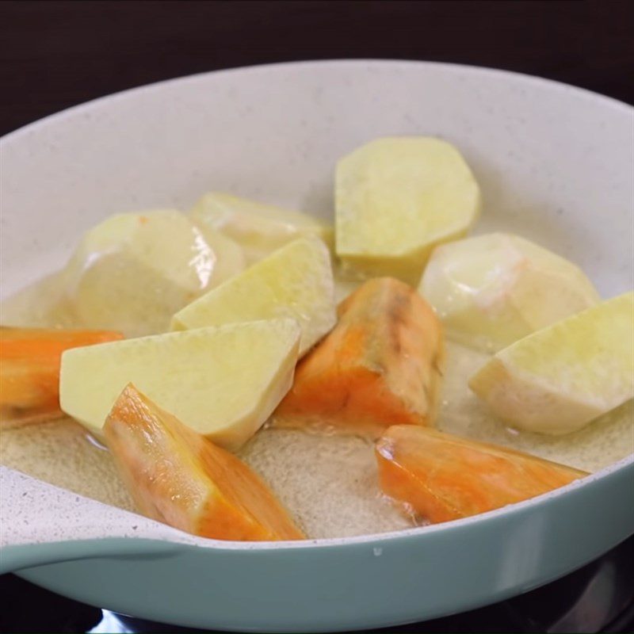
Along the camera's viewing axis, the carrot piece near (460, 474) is 409 millimetres out.
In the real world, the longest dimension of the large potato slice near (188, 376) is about 73 millimetres.
